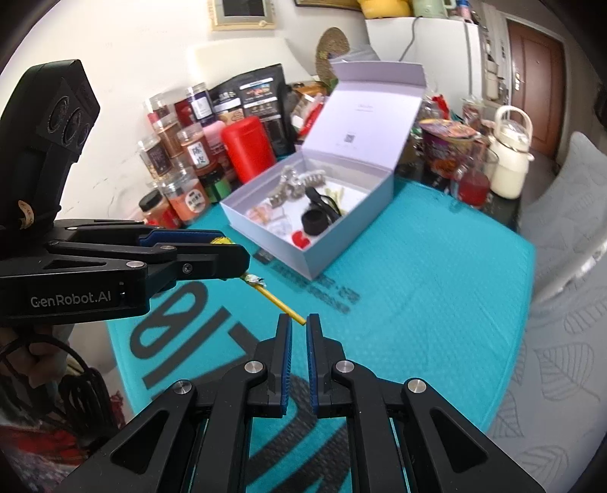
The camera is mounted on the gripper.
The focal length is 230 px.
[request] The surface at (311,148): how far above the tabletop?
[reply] It's 0.063 meters up.
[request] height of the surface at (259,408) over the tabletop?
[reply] Its height is 0.180 meters.
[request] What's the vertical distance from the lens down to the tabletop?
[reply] The camera is at 0.258 meters.
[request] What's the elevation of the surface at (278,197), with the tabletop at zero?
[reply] It's 0.022 meters up.
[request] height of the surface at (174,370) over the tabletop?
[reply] It's 0.000 meters up.
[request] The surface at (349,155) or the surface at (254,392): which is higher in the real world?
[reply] It's the surface at (254,392).
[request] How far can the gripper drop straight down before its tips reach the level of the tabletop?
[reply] The drop is 0.139 meters.
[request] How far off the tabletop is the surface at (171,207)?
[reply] Its height is 0.051 meters.
